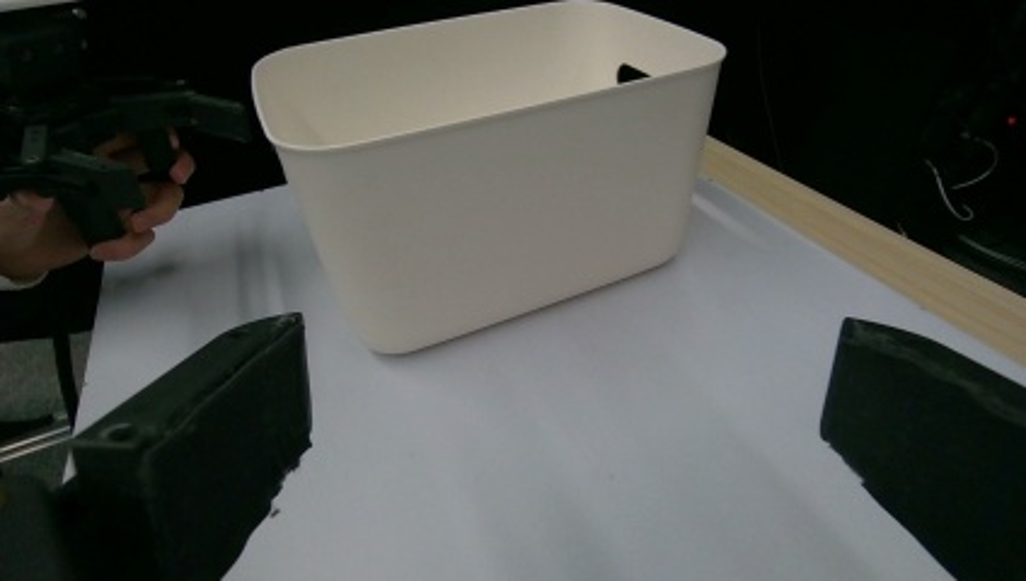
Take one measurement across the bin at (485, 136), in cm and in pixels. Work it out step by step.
Actual span ≈ 23.4 cm
Edges: (302, 209), (706, 128)
Span in the image = √((706 - 302)² + (209 - 128)²) = 412 px
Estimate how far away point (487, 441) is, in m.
0.286
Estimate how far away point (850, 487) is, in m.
0.250
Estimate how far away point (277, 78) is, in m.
0.345
